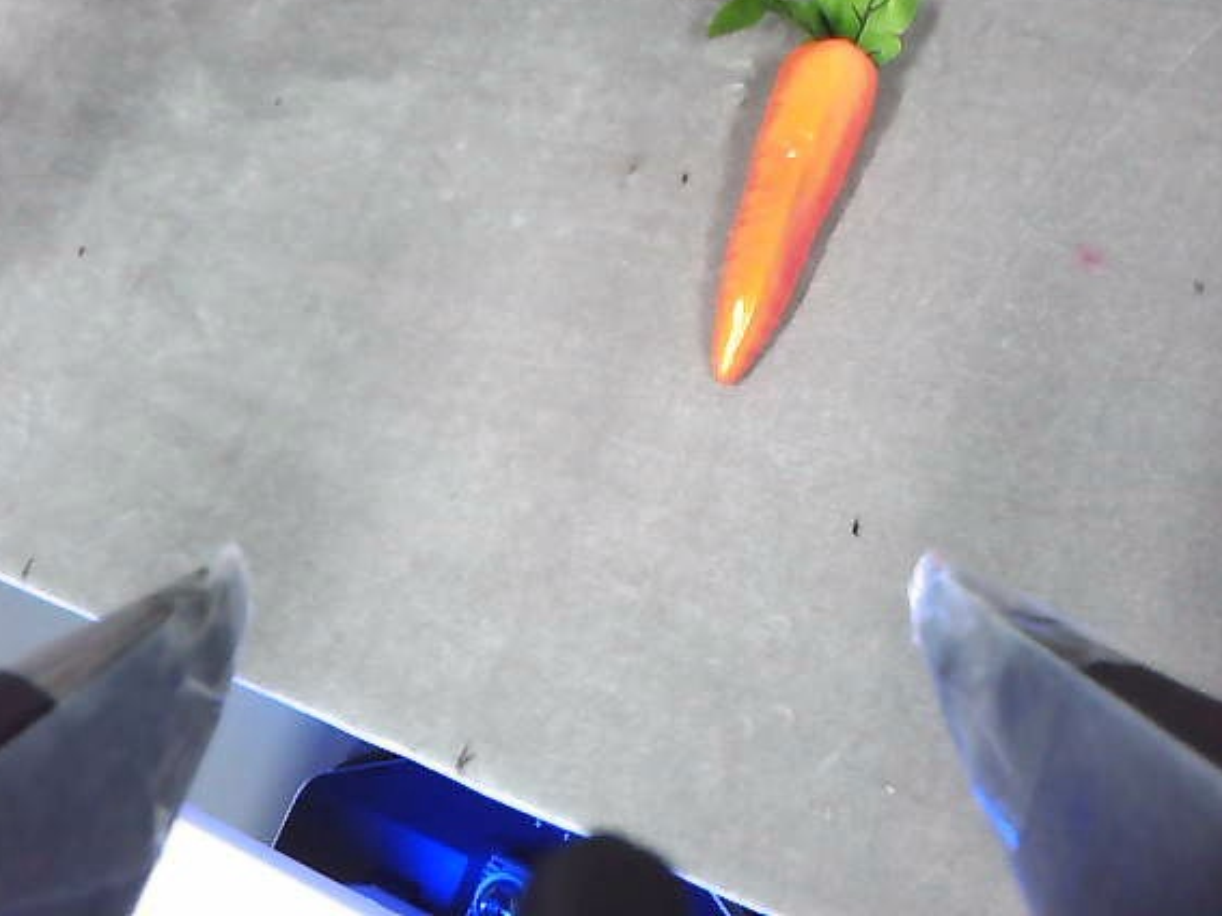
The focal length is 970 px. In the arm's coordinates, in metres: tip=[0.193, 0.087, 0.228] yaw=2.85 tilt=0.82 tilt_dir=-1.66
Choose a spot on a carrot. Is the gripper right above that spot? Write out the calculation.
Carrot: at (861, 11)
Spot straight below the gripper: (720, 739)
Error right in the picture ~ 0.073 m
Error up in the picture ~ 0.271 m
Picture right, in the arm's axes = (cos(yaw), sin(yaw)) = (cos(2.85), sin(2.85)) = (-0.958, 0.287)
Picture up, in the arm's axes = (-sin(yaw), cos(yaw)) = (-0.287, -0.958)
Move = error right * picture right + error up * picture up = 0.073 * (-0.958, 0.287) + 0.271 * (-0.287, -0.958) = (-0.148, -0.239) m
New position = tip + move = (0.193, 0.087) + (-0.148, -0.239) = (0.045, -0.152) m
Length of the move = sqrt((-0.148)**2 + (-0.239)**2) = 0.281 m
Lined up (within 0.02 m)? 0.281 >= 0.02, so no
